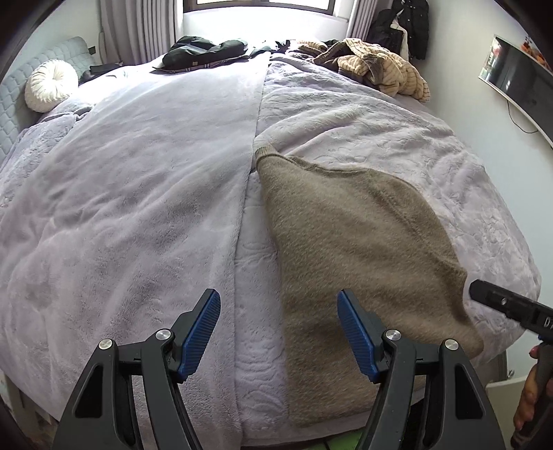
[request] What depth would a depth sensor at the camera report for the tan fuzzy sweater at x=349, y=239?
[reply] Looks like 7.4 inches.
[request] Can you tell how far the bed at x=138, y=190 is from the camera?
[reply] Looks like 9.6 inches.
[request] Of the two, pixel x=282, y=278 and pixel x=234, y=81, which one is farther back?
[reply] Pixel x=234, y=81 lies farther out.
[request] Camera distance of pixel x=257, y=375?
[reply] 5.8 inches, roughly.
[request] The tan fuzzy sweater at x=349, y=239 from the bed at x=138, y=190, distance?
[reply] Around 10.7 inches.
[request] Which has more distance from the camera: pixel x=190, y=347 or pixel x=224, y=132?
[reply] It's pixel x=224, y=132.
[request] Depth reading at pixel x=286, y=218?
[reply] I'd say 7.6 inches.
